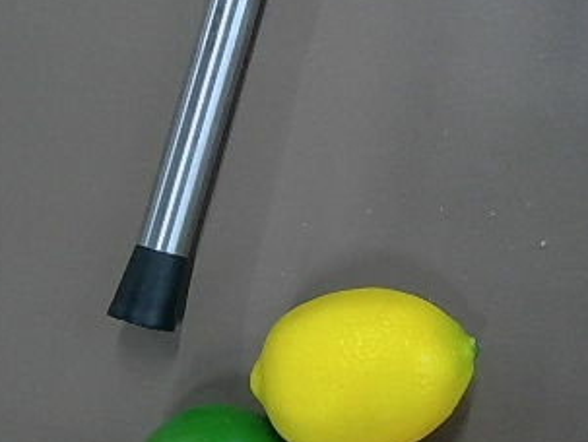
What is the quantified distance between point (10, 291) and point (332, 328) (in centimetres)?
19.4

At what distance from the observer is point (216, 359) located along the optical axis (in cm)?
42.3

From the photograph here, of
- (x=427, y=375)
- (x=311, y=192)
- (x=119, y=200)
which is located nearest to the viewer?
(x=427, y=375)

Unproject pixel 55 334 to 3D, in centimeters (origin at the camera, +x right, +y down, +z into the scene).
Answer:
(-11.9, 5.7, 45.1)

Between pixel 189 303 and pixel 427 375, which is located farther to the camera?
pixel 189 303

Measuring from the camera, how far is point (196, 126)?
418 millimetres

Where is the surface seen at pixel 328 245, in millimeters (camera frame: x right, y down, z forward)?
(16, 11, 413)

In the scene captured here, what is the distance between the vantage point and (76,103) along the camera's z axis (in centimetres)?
46.3

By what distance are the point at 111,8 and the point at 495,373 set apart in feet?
0.867

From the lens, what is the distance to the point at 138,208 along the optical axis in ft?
1.459

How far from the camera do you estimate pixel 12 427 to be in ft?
1.482

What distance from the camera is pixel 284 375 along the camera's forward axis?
354 millimetres

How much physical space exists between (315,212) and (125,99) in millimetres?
118

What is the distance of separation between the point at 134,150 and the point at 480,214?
17.4 cm

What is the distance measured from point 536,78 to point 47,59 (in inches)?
9.85

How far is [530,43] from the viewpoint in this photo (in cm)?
39.6

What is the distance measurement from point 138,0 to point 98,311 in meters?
0.159

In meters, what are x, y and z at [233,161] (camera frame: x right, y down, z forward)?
(-0.029, -0.029, 0.433)

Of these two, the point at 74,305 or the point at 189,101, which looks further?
the point at 74,305

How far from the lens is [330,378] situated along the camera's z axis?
0.347 metres

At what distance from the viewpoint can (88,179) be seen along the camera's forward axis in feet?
1.495

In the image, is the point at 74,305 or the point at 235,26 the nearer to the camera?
the point at 235,26

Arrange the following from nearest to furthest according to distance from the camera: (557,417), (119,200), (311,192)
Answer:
(557,417) < (311,192) < (119,200)
